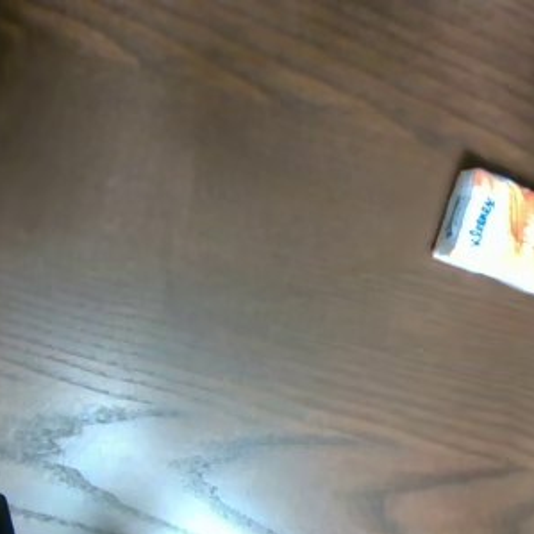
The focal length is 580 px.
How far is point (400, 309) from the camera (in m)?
0.35
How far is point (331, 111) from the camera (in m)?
0.33
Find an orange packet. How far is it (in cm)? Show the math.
Pixel: (508, 231)
Endpoints: (493, 278), (526, 187)
Apparent span = √((526 - 493)² + (278 - 187)²) = 97 px
True span ≈ 5.3 cm
Distance = focal length × true span / apparent span = 580 × 5.3 / 97 = 31.7 cm
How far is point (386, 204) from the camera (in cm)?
33.8
